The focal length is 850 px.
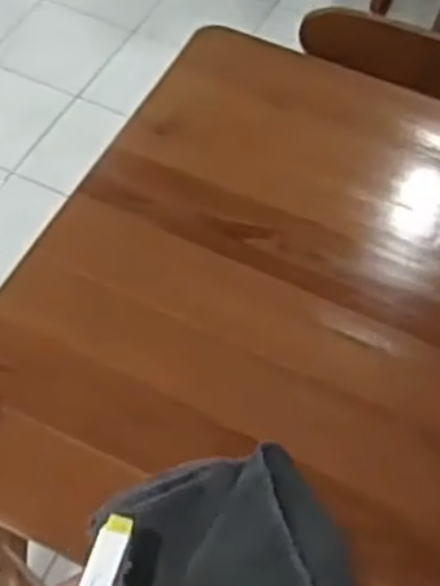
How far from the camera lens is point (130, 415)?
3.049ft

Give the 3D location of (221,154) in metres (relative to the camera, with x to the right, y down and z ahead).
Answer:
(0.002, -0.176, 1.075)

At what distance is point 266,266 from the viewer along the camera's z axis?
1.068m

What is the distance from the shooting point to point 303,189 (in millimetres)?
1060

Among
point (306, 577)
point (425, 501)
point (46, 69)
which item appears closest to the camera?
point (306, 577)

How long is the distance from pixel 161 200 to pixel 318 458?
38.9 cm

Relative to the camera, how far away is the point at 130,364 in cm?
94.3

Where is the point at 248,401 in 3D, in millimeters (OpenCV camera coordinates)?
(31, 116, 915)

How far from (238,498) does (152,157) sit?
0.625m

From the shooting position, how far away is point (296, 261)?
3.463 ft

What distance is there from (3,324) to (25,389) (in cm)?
8.0

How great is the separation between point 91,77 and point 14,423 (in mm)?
1579

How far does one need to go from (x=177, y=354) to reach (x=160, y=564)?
1.302 ft

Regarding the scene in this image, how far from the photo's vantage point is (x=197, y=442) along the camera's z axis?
3.006 feet

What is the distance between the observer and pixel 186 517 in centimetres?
56.4

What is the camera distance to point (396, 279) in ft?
3.368

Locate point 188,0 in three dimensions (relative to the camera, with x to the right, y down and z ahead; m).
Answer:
(-0.087, -0.814, 2.336)

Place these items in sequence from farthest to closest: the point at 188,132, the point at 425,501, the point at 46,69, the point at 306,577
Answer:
1. the point at 46,69
2. the point at 188,132
3. the point at 425,501
4. the point at 306,577

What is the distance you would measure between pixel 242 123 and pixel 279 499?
0.631m

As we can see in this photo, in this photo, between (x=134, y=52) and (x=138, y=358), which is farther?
(x=134, y=52)

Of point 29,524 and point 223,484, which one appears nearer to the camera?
point 223,484

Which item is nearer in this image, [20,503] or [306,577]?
[306,577]

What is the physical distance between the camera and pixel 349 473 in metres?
0.896
